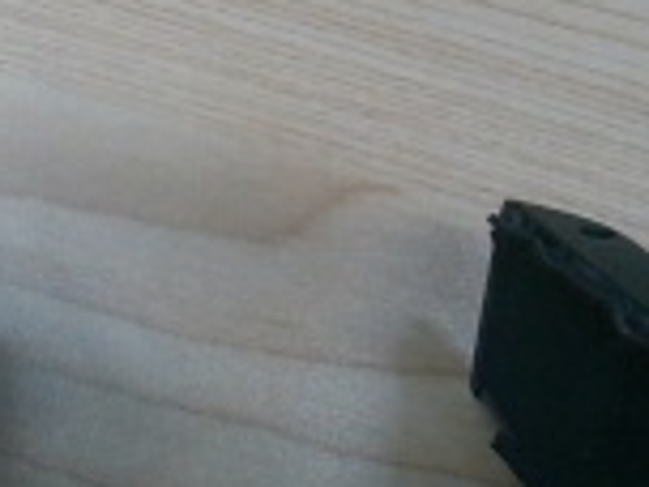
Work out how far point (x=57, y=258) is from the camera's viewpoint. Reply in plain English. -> Around 11.2 cm.
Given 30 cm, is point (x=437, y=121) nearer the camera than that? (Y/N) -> Y.
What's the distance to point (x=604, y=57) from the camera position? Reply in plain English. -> Looks like 14.4 cm.
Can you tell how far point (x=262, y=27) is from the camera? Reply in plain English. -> Approximately 13.6 cm.
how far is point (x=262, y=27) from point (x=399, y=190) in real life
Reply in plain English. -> 3.2 cm or so.
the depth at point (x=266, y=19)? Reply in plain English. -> About 13.7 cm from the camera.
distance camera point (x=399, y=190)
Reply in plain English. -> I'd estimate 12.6 cm.
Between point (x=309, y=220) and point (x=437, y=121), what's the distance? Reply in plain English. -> Approximately 2.5 cm.
